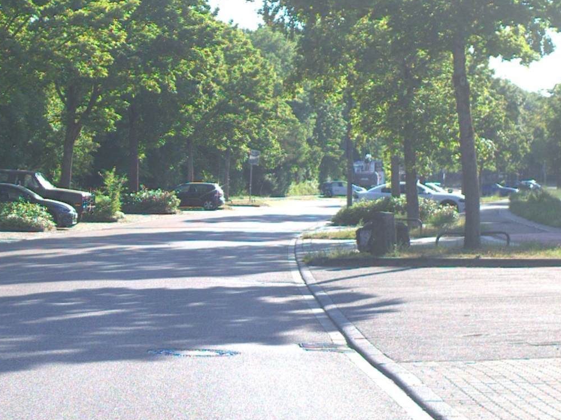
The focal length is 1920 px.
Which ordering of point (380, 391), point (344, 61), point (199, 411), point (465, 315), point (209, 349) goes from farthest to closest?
point (344, 61) > point (465, 315) > point (209, 349) > point (380, 391) > point (199, 411)

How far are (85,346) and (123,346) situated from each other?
38cm

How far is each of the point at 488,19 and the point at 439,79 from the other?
55.6 ft

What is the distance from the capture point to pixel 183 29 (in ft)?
241

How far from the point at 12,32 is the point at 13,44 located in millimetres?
376

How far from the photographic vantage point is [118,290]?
26.9m

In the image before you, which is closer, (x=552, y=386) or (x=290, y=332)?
(x=552, y=386)

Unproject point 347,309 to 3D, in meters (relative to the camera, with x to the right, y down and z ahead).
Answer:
(0.84, 1.24, 24.11)

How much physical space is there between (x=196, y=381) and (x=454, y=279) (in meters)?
14.8

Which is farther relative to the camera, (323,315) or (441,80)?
(441,80)

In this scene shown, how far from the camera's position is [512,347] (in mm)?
18158

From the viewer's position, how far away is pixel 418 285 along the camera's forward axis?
28.1 meters

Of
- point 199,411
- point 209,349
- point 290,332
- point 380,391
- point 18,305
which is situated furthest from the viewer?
point 18,305

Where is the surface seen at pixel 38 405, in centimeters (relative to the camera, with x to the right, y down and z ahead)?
(-166, 134, 1310)

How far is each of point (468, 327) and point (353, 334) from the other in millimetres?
1234

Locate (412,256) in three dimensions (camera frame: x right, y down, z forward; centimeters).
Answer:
(239, 83, 3486)

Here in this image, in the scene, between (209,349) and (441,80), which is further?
(441,80)

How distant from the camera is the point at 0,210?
59988 millimetres

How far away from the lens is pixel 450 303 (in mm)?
24641

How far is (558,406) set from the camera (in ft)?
44.4

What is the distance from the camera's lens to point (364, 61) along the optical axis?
48.7 metres

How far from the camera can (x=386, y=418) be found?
12.9 meters

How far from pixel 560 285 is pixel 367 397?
42.4ft
